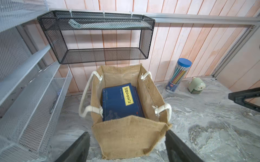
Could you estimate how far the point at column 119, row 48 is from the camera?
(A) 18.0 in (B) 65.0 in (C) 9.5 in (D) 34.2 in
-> (A)
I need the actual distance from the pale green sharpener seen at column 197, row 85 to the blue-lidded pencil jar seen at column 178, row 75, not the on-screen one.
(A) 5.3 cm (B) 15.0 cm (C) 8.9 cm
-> (B)
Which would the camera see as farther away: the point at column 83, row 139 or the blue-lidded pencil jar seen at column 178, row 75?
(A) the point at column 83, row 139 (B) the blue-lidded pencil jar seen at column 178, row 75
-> (B)
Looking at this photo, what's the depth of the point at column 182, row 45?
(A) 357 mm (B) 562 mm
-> (B)
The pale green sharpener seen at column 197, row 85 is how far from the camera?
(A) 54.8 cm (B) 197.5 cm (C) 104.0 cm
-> (A)
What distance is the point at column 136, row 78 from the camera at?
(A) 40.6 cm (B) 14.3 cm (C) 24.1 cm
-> (A)
